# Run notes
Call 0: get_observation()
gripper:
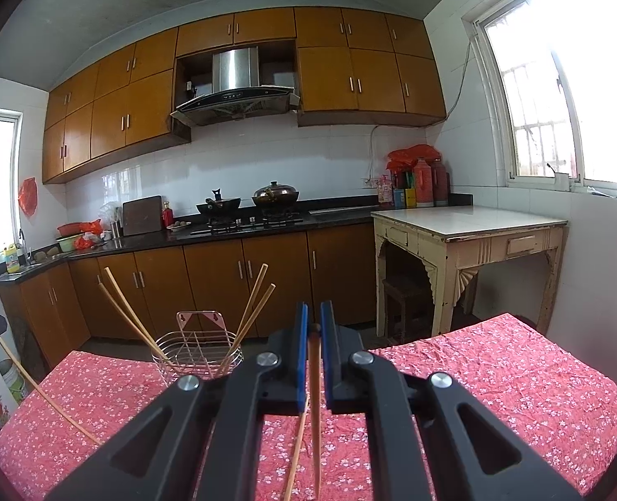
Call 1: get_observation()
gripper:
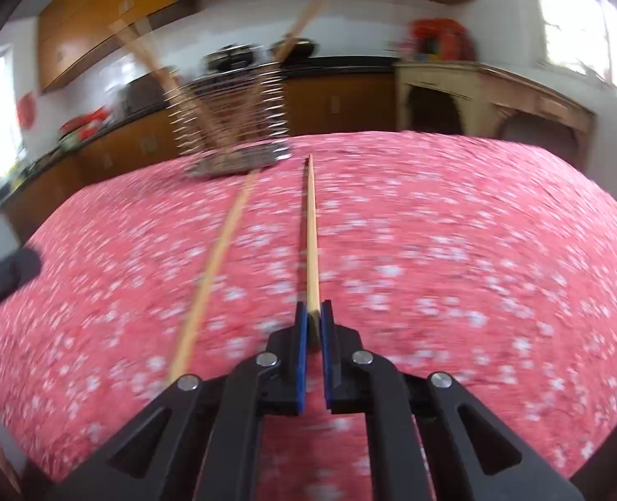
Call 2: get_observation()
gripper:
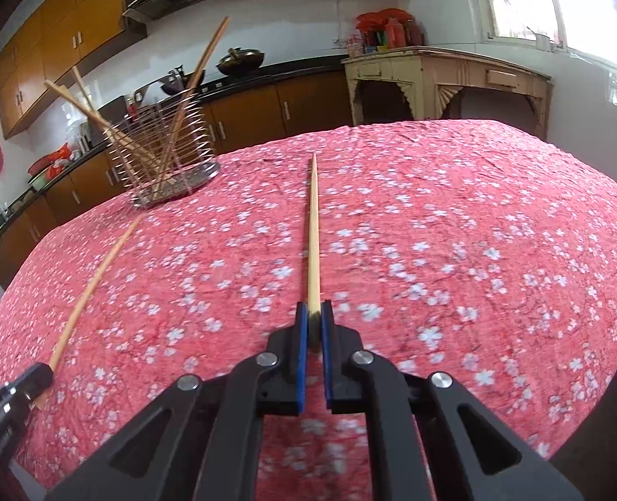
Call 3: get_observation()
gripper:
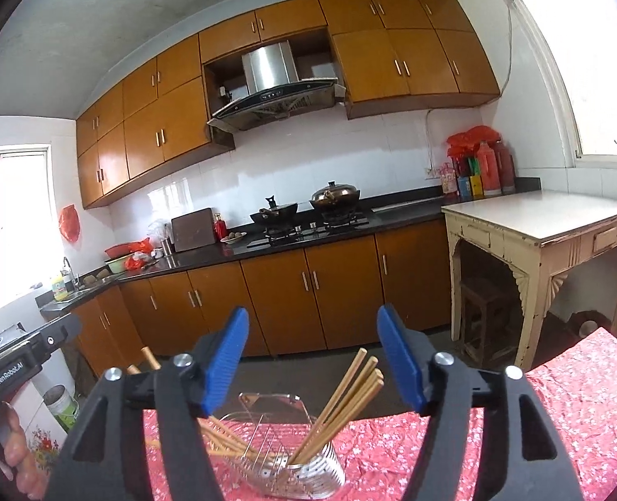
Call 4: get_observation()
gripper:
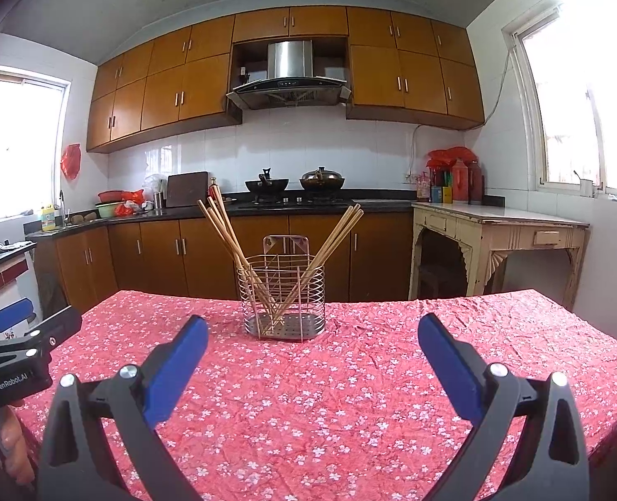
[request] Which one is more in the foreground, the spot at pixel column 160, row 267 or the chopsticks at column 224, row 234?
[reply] The chopsticks at column 224, row 234
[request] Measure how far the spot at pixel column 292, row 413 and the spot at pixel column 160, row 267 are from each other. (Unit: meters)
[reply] 1.76 m
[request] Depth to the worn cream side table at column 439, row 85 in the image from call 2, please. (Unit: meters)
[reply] 0.58 m
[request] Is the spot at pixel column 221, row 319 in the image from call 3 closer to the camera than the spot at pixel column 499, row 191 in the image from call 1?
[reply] No
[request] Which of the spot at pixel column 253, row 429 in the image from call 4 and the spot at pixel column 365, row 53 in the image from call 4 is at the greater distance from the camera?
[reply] The spot at pixel column 365, row 53 in the image from call 4
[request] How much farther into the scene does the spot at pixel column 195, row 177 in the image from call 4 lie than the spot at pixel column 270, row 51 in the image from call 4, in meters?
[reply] 0.48 m
